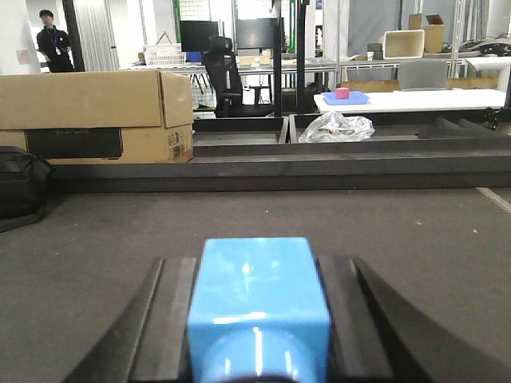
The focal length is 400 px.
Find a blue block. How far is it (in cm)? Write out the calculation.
Pixel: (259, 318)
Edges: (190, 310), (327, 310)
Span in pixels = 327 - 190 = 137 px
Physical span: about 2.8 cm
Depth = focal length * physical span / span in pixels = 400 * 2.8 / 137 = 8.2 cm
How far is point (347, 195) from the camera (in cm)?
89.0
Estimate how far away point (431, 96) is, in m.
2.145
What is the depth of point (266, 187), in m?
0.936
